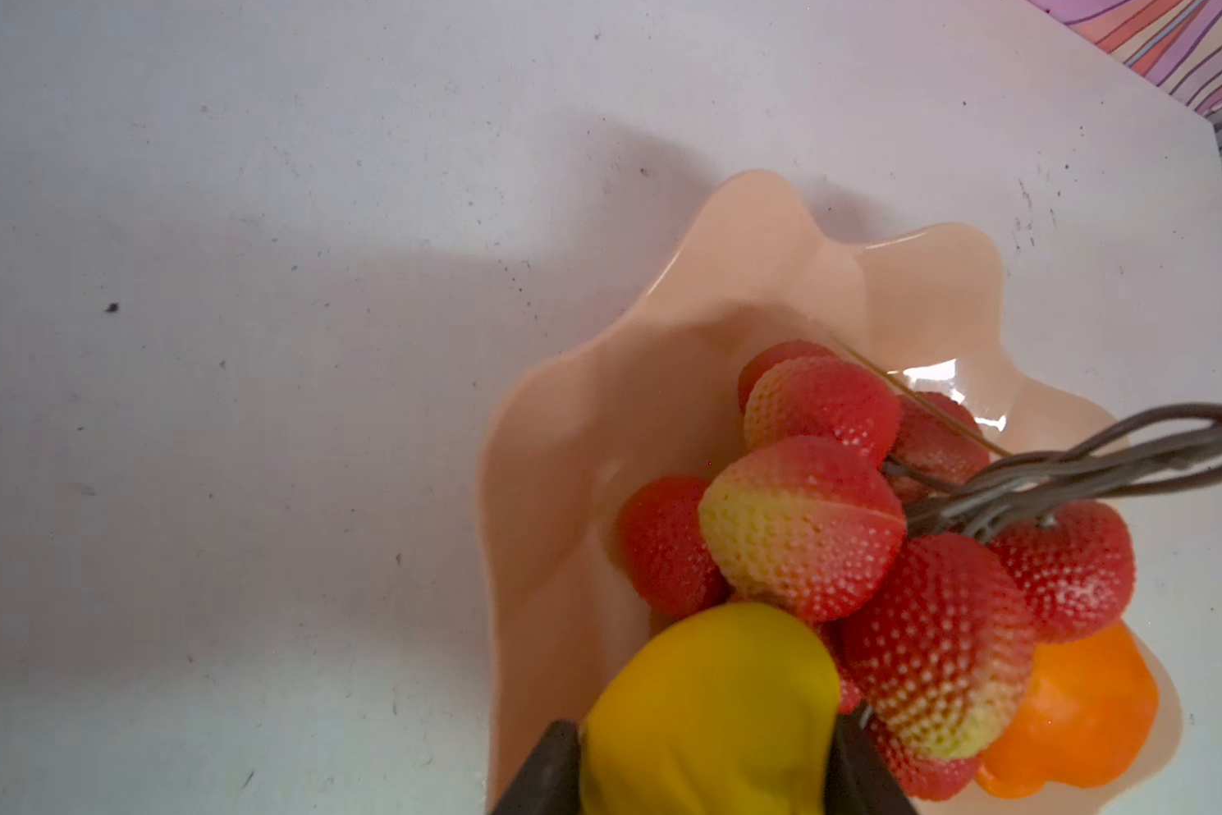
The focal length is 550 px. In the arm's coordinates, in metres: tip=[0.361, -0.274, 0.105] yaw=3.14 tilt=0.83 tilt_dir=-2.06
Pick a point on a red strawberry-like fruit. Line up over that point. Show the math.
Red strawberry-like fruit: at (803, 516)
Spot straight below the gripper: (684, 760)
Offset right in the picture ≈ 0.024 m
Offset up in the picture ≈ 0.039 m
Picture right, in the arm's axes = (cos(yaw), sin(yaw)) = (cos(3.14), sin(3.14)) = (-1.000, 0.002)
Picture up, in the arm's axes = (-sin(yaw), cos(yaw)) = (-0.002, -1.000)
Move = offset right * picture right + offset up * picture up = 0.024 * (-1.000, 0.002) + 0.039 * (-0.002, -1.000) = (-0.024, -0.039) m
Goal = tip + move = (0.361, -0.274) + (-0.024, -0.039) = (0.337, -0.313) m
Length of the move = sqrt((-0.024)^2 + (-0.039)^2) = 0.046 m
Lined up before the move (within 0.02 m)? 0.046 >= 0.02, so no
